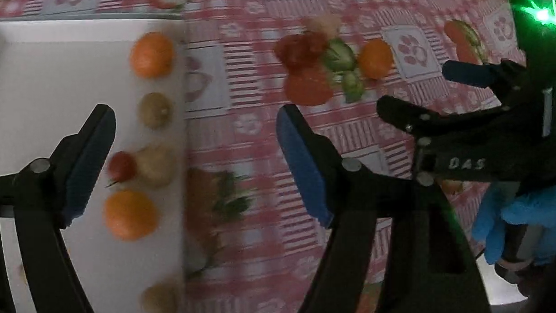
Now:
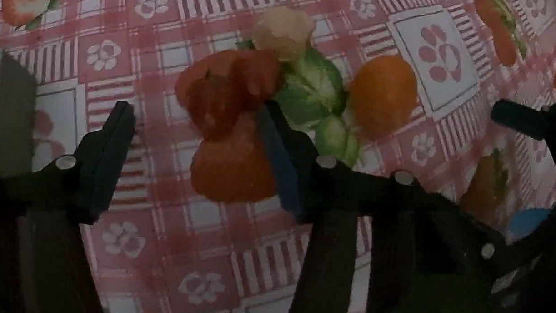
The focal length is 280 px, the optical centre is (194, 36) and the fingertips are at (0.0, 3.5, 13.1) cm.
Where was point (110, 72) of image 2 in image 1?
[236, 38]
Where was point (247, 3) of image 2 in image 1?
[305, 13]
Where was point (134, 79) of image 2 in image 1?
[250, 43]
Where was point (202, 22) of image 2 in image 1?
[283, 19]
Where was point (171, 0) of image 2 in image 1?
[265, 6]
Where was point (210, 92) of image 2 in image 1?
[294, 48]
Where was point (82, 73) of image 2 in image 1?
[218, 38]
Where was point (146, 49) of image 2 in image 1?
[254, 29]
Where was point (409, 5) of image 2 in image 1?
[395, 23]
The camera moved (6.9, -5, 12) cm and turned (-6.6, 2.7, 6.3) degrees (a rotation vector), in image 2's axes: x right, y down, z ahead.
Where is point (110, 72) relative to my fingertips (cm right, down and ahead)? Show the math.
In image 1: (236, 38)
Lens distortion: small
Without the rotation = (236, 38) rotated by (6.6, -2.7, -6.3) degrees = (221, 2)
Shift in x = 221 - 110 = 111 px
Pixels from centre = 221 - 194 = 27 px
Depth = (focal length × move right - pixels from centre × move ahead) / shift = (280 × 6.9 - 27 × 12) / 111 = (1932 - 324) / 111 = 1608 / 111 = 14.5 cm
Right of the camera ≈ -4.5 cm
Down from the camera ≈ 1.9 cm
From the fingertips = (right, down, depth) - fingertips = (-4.5, 1.9, 14.5) - (0.0, 3.5, 13.1) = (-4.5, -1.6, 1.4) cm
Between the fingers? no
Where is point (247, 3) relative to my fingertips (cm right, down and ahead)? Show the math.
In image 1: (305, 13)
Lens distortion: too large to triangulate
Depth by eye ≈ 15.7 cm
Right of the camera = (x - centre x) × depth / focal length = (247 - 194) × 15.7 / 280 = 3.0 cm
Down from the camera = (y - centre y) × depth / focal length = (3 - 36) × 15.7 / 280 = -1.9 cm
From the fingertips = (right, down, depth) - fingertips = (3.0, -1.9, 15.7) - (0.0, 3.5, 13.1) = (3.0, -5.4, 2.6) cm
Between the fingers? no
